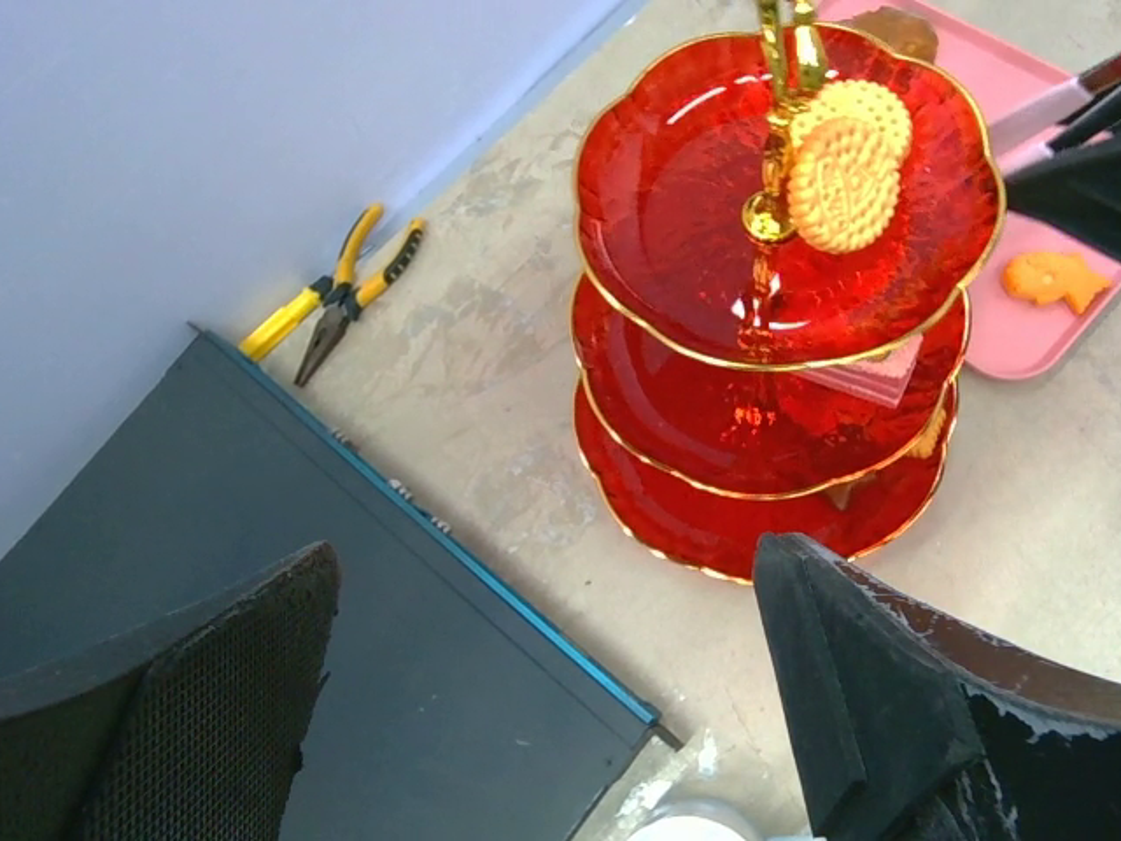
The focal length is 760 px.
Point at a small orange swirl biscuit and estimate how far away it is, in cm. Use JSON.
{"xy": [846, 176], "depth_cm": 26.7}
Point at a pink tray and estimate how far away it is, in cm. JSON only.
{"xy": [1022, 337], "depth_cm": 48.5}
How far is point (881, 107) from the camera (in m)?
0.267
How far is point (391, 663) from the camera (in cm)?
46.4
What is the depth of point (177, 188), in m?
0.512
